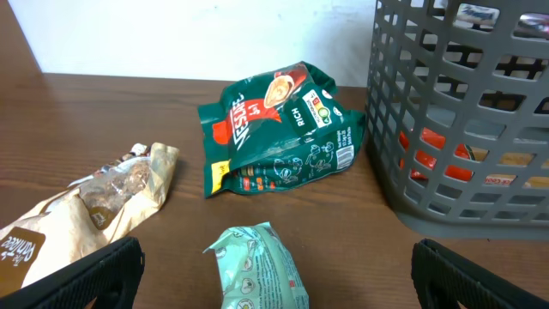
(1) Along the approach direction, how far must the gripper still advance to reach the small teal packet (centimeters)?
Solution: about 6.9 cm
(2) By how much, and which way, is the small teal packet off to the side of the gripper (centimeters)?
Solution: 1.0 cm left
